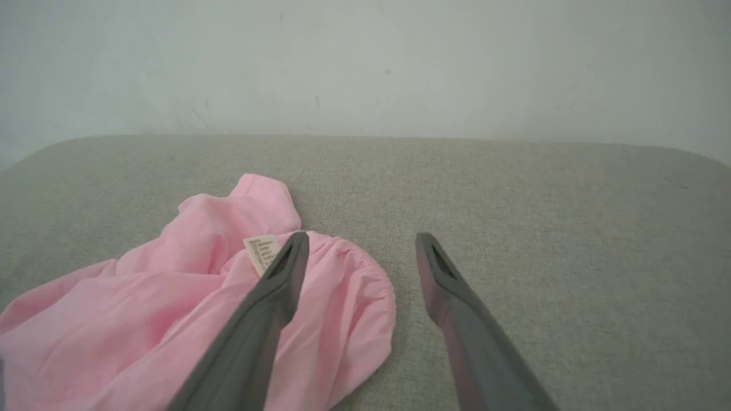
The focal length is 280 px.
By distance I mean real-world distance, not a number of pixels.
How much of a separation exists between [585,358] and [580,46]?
15.17 inches

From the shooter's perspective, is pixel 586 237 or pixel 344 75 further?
pixel 344 75

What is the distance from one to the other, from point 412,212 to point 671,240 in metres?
0.21

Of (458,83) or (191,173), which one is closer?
(191,173)

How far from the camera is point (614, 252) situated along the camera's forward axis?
0.21 metres

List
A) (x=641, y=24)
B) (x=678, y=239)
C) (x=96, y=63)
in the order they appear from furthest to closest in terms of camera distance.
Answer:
(x=96, y=63), (x=641, y=24), (x=678, y=239)

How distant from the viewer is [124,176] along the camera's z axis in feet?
1.12

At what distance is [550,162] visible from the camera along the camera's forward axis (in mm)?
307

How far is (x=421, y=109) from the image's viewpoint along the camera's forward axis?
463 millimetres

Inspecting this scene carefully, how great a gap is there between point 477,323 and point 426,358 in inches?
4.54

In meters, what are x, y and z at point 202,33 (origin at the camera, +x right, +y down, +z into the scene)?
(-0.258, -0.274, 0.440)

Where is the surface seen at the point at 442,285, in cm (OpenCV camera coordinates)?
(2.3, 2.4, 8.2)

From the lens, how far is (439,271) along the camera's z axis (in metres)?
0.09

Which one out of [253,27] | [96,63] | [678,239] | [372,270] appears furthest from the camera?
[96,63]

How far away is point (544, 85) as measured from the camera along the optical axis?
39.8 centimetres

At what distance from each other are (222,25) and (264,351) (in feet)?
1.68

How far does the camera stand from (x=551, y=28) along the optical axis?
346 mm

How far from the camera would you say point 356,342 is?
0.15 m

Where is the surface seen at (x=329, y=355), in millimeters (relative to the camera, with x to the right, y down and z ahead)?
(-18, 79, 146)

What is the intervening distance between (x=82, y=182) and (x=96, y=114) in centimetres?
42.0

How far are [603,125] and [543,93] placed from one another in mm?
113

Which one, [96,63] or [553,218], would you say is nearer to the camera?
[553,218]

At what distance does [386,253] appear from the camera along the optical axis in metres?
0.22
